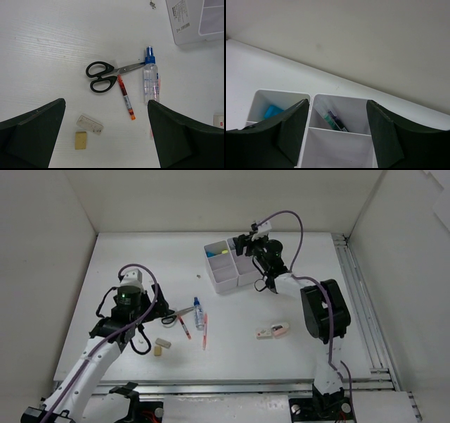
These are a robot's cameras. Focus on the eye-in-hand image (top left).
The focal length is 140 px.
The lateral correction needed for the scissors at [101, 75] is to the left.
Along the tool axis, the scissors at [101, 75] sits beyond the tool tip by 11 cm.
